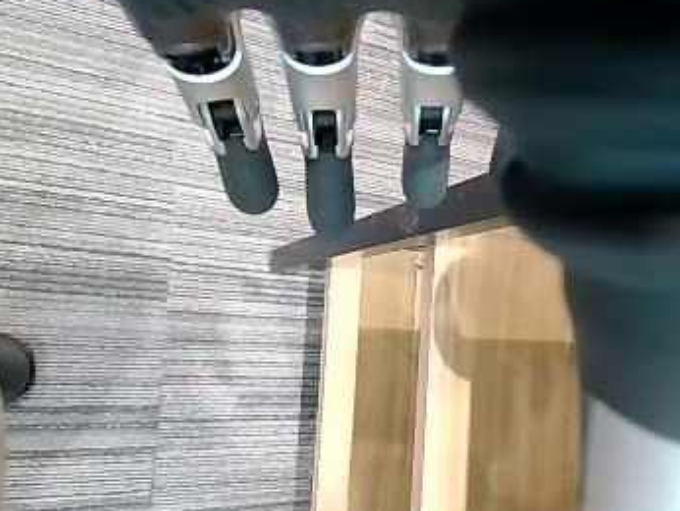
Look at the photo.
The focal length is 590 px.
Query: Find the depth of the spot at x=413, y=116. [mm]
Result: 140
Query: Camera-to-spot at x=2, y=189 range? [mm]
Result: 509
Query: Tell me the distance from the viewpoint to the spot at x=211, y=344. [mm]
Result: 564
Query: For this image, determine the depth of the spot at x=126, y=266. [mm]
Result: 540
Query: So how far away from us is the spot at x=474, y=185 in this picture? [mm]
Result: 284
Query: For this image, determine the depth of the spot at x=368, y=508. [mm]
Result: 498
